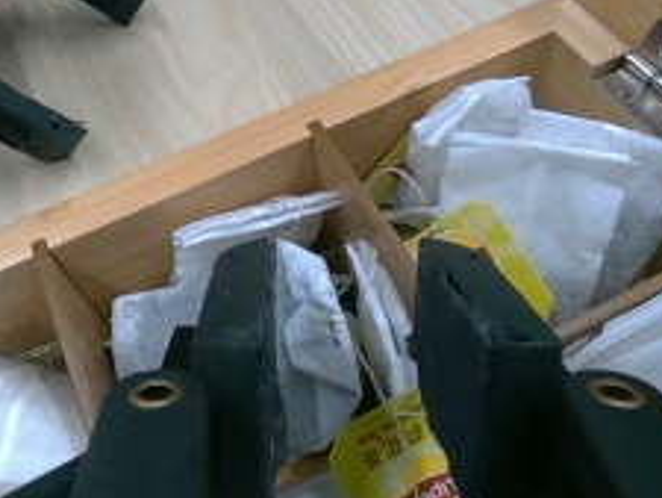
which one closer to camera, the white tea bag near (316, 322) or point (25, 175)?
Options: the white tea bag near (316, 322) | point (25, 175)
the white tea bag near (316, 322)
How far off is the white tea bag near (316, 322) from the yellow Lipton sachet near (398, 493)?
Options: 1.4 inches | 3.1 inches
1.4 inches
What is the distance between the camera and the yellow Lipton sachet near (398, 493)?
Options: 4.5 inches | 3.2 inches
4.5 inches
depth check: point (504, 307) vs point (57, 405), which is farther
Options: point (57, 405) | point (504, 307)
point (57, 405)
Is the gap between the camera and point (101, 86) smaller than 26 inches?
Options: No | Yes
Yes
